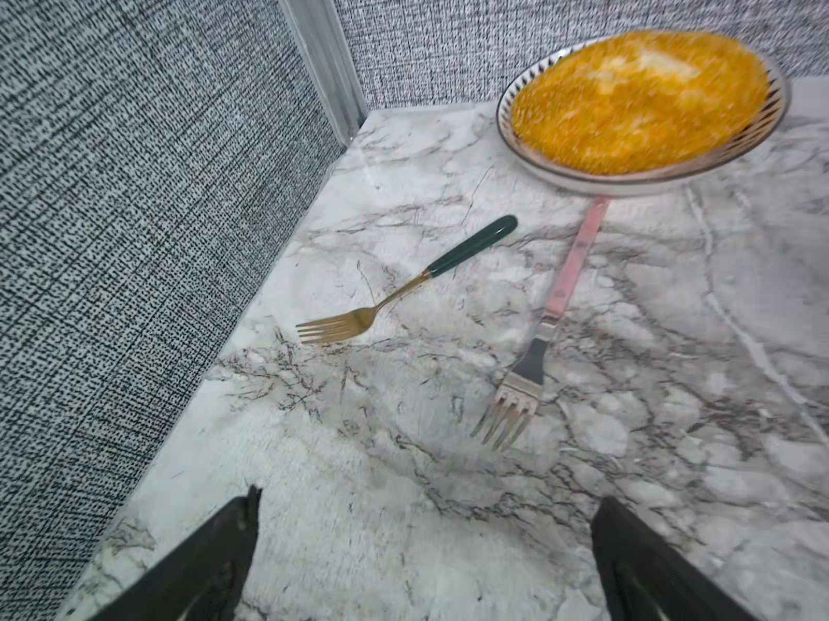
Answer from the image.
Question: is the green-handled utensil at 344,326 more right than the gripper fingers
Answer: no

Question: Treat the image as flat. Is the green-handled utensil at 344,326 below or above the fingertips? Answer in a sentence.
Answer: In the image, the green-handled utensil at 344,326 is above the fingertips.

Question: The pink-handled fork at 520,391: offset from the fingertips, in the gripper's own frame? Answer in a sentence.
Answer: The hand-frame displacement from the fingertips to the pink-handled fork at 520,391 is 2.4 inches to the right, 1.6 inches down and 4.0 inches forward.

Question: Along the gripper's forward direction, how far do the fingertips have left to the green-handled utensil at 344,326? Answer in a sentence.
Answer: The forward offset of the green-handled utensil at 344,326 from the gripper's fingertips along the tool axis is 6.8 inches.

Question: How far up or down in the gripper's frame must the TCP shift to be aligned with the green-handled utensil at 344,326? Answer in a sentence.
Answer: For the arm to point straight at the green-handled utensil at 344,326, its up/down shift in the end effector's frame is 1.6 inches down.

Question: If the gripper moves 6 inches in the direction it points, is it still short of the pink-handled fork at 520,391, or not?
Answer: no

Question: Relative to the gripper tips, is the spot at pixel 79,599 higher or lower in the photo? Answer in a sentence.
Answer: The spot at pixel 79,599 is lower in the photo.

